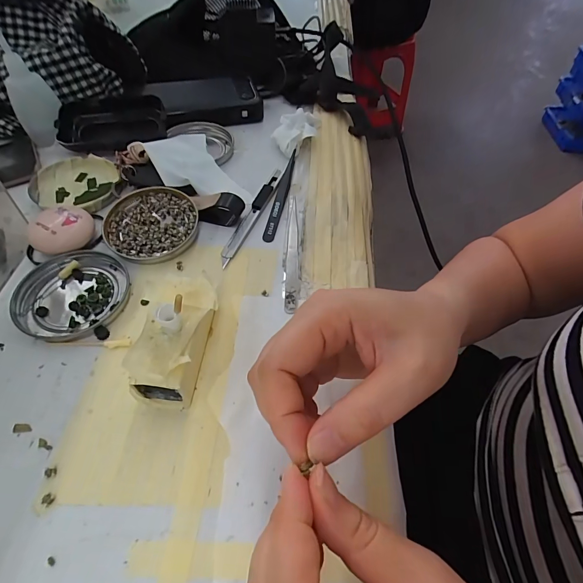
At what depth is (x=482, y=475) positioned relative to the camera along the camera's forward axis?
284 mm

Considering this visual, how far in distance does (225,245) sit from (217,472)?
0.585 feet

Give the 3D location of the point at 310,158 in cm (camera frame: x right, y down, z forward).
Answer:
(2.1, -14.8, 38.8)

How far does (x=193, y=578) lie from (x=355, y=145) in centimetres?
40.7

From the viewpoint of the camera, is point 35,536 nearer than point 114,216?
Yes

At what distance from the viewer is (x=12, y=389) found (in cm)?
22.6

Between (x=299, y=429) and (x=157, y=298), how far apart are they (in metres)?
0.139

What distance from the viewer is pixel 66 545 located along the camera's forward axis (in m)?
0.180

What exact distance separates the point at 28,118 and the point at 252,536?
43.3 cm

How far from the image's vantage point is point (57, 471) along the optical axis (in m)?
0.199

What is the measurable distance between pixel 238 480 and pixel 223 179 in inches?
10.83

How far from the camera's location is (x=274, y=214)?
1.081 ft

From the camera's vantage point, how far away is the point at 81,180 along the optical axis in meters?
0.353

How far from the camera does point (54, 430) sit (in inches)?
8.36

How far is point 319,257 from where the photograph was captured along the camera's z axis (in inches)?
11.93

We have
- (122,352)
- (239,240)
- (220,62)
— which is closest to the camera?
(122,352)

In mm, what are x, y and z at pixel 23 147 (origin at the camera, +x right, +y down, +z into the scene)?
(-279, -150, 362)

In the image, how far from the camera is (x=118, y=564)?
17.6 centimetres

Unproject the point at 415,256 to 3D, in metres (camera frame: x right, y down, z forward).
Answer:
(0.511, -0.146, 1.435)

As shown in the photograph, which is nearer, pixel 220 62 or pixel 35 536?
pixel 35 536

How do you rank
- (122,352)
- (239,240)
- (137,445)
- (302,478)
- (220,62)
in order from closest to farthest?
(302,478), (137,445), (122,352), (239,240), (220,62)

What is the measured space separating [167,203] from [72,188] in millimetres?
105

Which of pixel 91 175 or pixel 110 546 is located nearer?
pixel 110 546
